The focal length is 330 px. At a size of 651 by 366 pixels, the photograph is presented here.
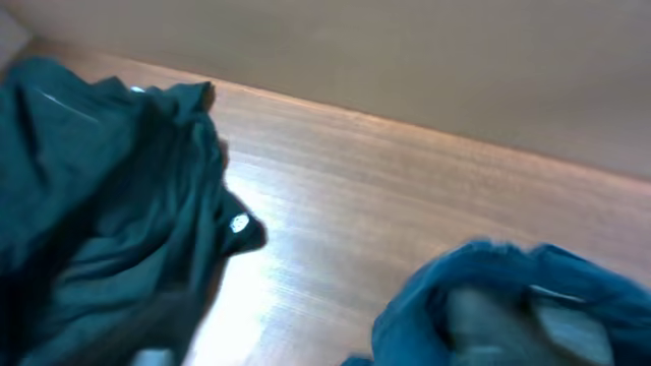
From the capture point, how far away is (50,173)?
0.309m

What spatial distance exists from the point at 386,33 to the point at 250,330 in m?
0.325

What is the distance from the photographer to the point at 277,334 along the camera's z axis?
33.0cm

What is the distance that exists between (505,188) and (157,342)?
0.382 m

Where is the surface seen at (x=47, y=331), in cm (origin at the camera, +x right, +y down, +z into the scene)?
(-26.9, 14.3, 31.5)

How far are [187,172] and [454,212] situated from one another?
0.304m

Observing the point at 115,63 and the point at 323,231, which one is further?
the point at 115,63

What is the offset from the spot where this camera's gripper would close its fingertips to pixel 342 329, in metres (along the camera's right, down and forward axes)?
(0.017, 0.111, 0.230)

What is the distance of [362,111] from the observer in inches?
17.18

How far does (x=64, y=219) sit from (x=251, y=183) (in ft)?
0.615

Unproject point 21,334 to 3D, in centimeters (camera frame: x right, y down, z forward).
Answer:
(-28.8, 14.3, 31.0)

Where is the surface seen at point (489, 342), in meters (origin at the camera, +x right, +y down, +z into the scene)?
(0.036, 0.035, 0.073)

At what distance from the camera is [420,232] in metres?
0.359

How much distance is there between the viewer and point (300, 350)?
0.321m

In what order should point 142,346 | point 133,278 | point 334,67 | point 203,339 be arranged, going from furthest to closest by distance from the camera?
point 334,67, point 203,339, point 133,278, point 142,346

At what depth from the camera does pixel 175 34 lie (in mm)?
441

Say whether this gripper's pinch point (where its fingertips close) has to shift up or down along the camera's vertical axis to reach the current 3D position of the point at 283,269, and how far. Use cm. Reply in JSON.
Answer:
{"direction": "down", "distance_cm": 6.0}

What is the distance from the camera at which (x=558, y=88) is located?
29.9 centimetres

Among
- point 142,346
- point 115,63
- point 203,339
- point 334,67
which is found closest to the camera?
point 142,346

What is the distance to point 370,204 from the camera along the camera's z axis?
1.247ft

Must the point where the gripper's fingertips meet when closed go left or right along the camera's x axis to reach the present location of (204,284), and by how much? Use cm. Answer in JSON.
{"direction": "left", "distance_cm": 12.6}

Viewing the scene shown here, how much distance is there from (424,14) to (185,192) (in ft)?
0.983

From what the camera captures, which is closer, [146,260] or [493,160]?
[146,260]

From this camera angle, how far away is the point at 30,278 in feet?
0.959

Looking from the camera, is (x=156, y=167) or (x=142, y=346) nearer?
(x=142, y=346)

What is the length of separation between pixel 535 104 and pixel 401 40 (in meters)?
0.148

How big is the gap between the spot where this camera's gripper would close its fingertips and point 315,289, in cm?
26.2
